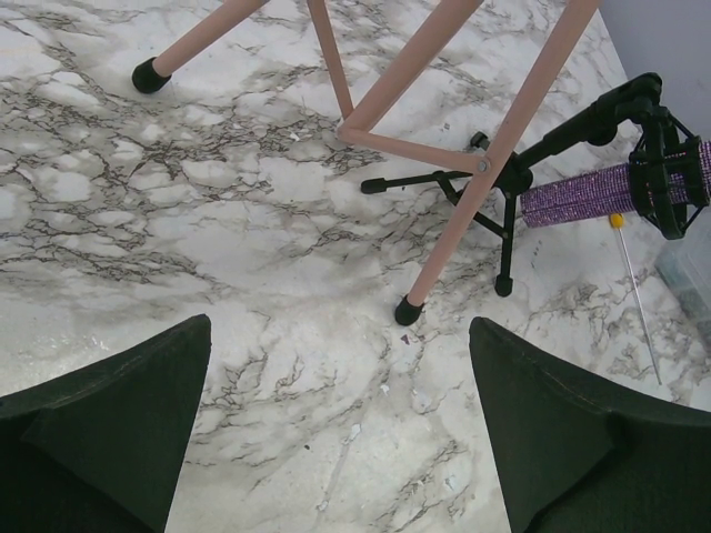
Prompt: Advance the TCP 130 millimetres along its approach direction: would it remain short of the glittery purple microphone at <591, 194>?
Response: yes

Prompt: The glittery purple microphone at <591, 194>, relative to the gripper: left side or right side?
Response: right

